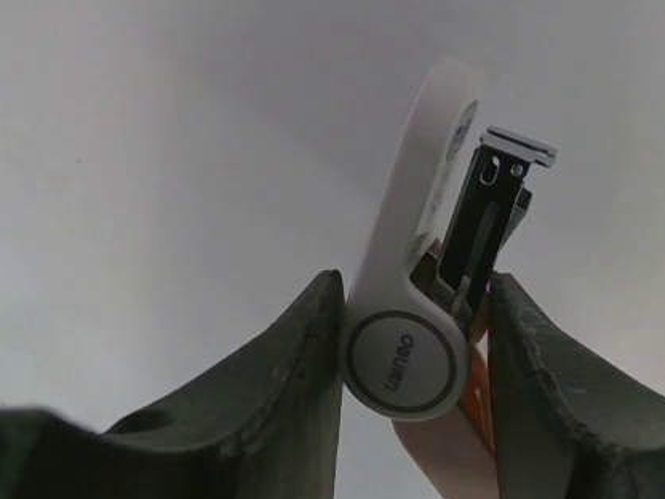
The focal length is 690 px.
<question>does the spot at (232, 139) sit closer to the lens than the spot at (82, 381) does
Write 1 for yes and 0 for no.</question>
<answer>1</answer>
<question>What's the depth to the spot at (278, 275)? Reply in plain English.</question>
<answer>About 23.8 centimeters.</answer>
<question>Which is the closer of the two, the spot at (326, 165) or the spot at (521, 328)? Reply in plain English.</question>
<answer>the spot at (521, 328)</answer>
